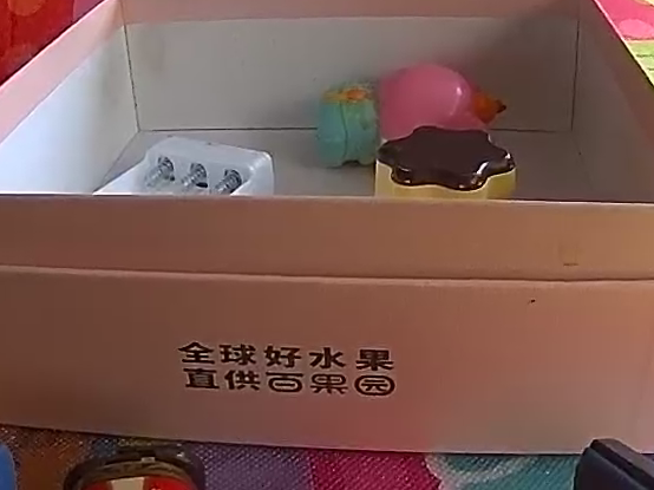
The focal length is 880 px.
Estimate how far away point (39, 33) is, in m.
0.50
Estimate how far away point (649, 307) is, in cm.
18.2
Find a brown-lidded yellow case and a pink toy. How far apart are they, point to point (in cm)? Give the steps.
Brown-lidded yellow case: pixel (448, 164), depth ≈ 25.1 cm
Pink toy: pixel (430, 99), depth ≈ 33.1 cm
Offset across the image ≈ 3.2 cm
Depth offset = 33.1 - 25.1 = 8.0 cm
Straight-line distance = sqrt(offset across the image^2 + depth offset^2) = sqrt(3.2^2 + 8.0^2) = 8.6 cm
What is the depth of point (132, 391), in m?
0.21
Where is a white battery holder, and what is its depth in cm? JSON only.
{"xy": [194, 170], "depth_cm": 32.8}
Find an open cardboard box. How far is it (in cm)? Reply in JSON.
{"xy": [306, 347], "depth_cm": 19.8}
